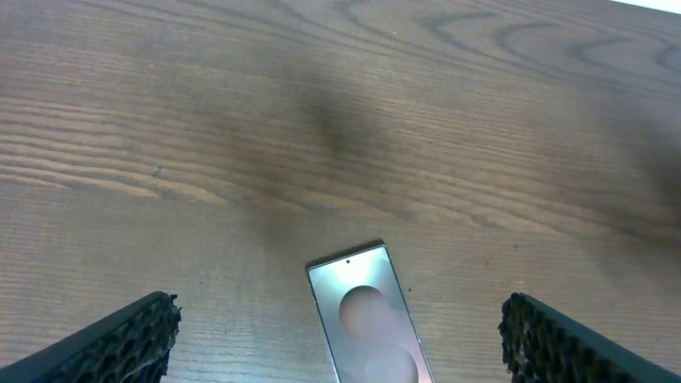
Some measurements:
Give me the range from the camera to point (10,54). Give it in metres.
0.323 m

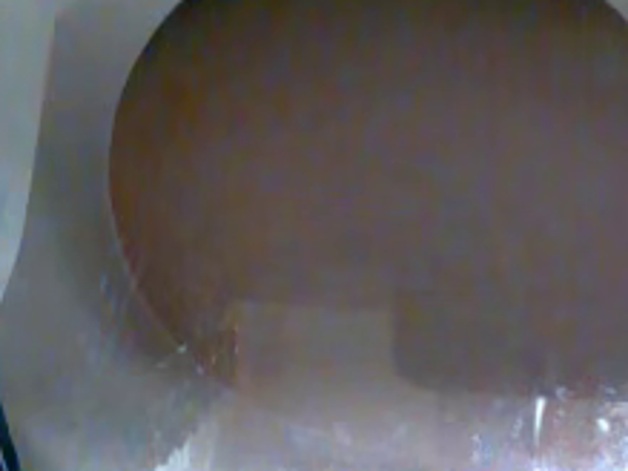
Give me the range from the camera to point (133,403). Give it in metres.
0.092 m

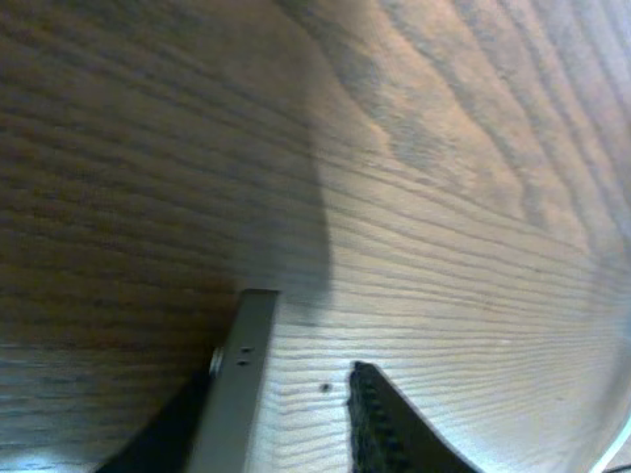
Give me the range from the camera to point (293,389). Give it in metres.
0.114 m

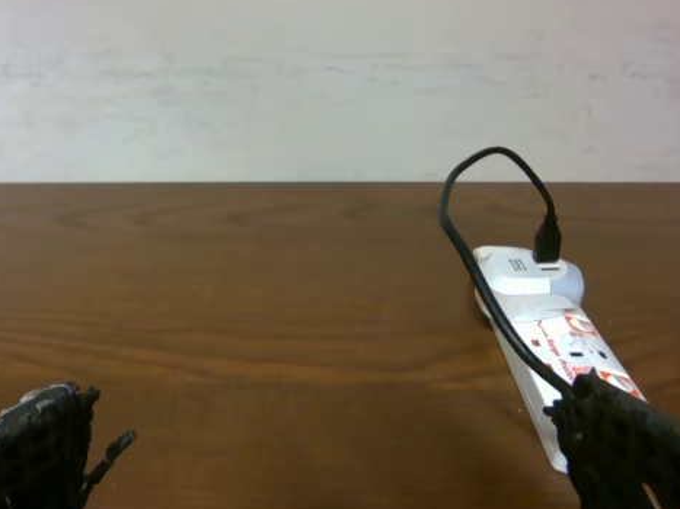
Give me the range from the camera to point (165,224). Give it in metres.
0.529 m

